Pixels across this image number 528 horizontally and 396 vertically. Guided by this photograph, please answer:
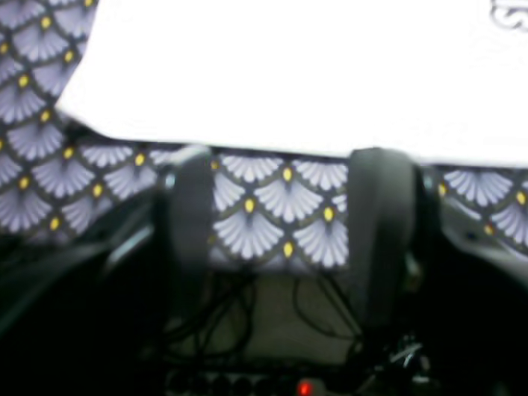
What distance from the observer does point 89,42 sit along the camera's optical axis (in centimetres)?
24.5

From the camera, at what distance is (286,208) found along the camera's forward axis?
20.6 centimetres

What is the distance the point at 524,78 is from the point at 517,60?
0.038 feet

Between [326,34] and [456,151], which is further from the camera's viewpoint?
[326,34]

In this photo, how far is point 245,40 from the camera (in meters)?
0.24

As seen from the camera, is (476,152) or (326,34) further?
(326,34)

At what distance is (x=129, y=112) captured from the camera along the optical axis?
0.23 meters

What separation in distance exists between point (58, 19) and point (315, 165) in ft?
0.59

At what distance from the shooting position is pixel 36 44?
246mm

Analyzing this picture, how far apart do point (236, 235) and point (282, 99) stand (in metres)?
0.08

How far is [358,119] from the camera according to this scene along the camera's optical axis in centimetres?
21.9

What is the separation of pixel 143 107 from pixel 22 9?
0.11m

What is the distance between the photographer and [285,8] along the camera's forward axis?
0.24 metres

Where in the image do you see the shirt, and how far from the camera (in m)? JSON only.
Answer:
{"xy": [321, 38], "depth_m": 0.236}

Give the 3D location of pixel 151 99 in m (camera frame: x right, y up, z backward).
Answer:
(-0.063, 0.055, -0.230)

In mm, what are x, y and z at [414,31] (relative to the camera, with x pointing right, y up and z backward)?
(89, 98, -233)

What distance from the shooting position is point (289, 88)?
0.23m
